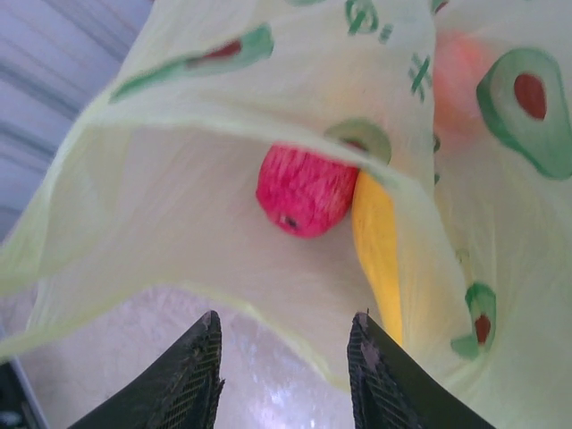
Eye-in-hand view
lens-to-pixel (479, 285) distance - 6.3 inches.
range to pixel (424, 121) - 6.2 inches.
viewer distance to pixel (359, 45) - 5.7 inches.
